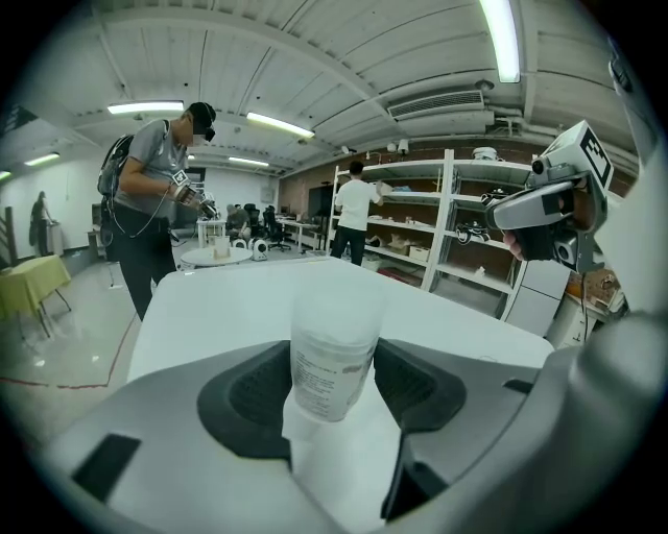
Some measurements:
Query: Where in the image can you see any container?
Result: [332, 356]
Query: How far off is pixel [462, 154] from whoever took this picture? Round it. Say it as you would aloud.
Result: one hundred eighty-two centimetres
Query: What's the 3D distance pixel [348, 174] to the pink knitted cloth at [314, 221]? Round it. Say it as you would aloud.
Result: not visible
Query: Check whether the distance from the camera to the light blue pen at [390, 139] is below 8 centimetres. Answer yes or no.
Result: not visible
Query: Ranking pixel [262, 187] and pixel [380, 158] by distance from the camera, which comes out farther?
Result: pixel [262, 187]
